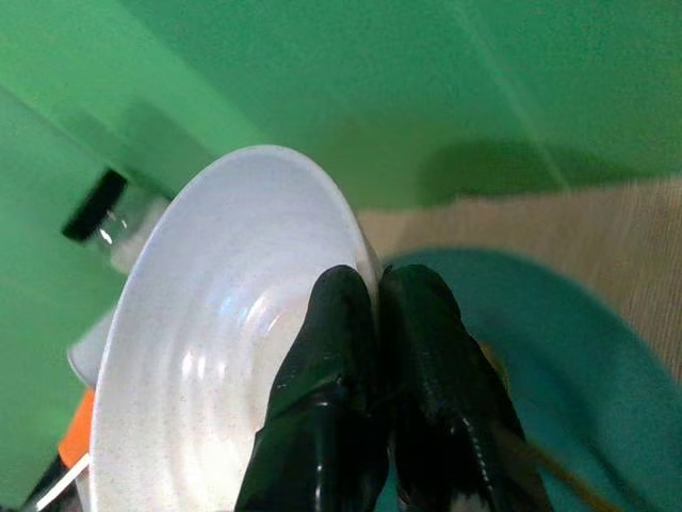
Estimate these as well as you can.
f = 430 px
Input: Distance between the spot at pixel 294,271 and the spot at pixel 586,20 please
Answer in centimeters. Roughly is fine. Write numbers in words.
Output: twelve centimetres
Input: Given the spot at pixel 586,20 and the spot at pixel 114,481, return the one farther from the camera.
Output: the spot at pixel 114,481
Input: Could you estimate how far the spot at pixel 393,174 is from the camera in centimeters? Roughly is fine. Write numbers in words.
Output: twenty-four centimetres
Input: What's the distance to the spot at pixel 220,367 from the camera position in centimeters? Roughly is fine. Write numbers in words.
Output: eighteen centimetres
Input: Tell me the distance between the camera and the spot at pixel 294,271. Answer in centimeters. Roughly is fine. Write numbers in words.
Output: seventeen centimetres
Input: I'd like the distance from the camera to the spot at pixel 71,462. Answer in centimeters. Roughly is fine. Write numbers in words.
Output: thirty-seven centimetres
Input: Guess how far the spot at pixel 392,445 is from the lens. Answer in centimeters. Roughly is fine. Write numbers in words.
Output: seven centimetres
